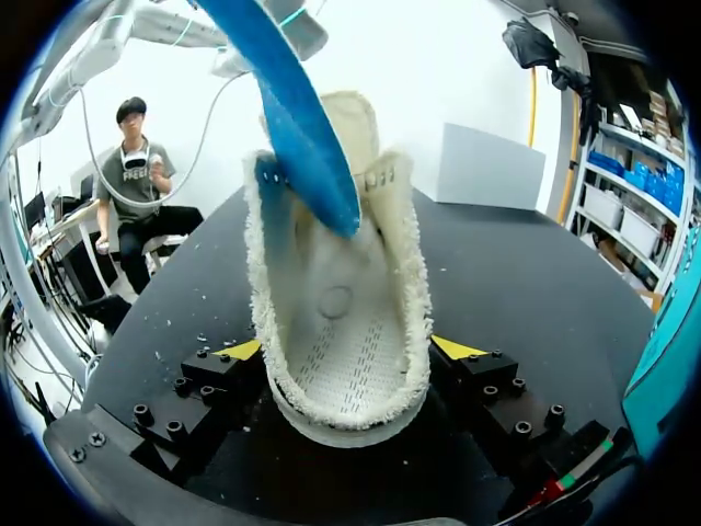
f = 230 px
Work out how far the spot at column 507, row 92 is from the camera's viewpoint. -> approx. 116.4 cm
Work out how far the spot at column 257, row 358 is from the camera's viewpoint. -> approx. 8.7 cm
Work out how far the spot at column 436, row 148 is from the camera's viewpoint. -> approx. 34.1 cm
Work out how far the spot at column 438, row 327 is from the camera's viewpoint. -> approx. 14.3 cm
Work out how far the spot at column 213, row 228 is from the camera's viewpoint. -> approx. 26.9 cm
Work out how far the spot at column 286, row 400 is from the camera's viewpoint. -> approx. 6.6 cm
